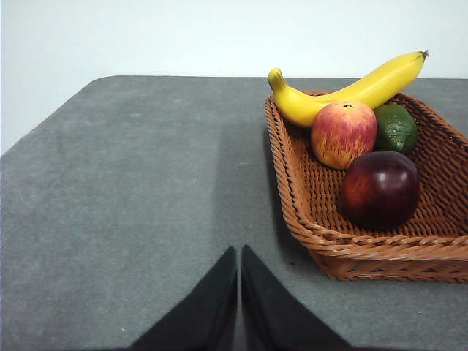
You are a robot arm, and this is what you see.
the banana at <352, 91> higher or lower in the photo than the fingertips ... Higher
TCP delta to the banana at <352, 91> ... Right 135 millimeters, up 25 millimeters, forward 308 millimeters
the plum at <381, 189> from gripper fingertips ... 184 millimeters
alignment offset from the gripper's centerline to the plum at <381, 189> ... Right 113 millimeters, down 33 millimeters
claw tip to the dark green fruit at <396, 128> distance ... 306 millimeters
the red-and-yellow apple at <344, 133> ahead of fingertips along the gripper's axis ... 229 millimeters
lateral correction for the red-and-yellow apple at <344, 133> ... Right
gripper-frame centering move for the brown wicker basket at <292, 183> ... Right 40 millimeters, down 25 millimeters
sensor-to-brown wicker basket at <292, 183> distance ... 259 millimeters
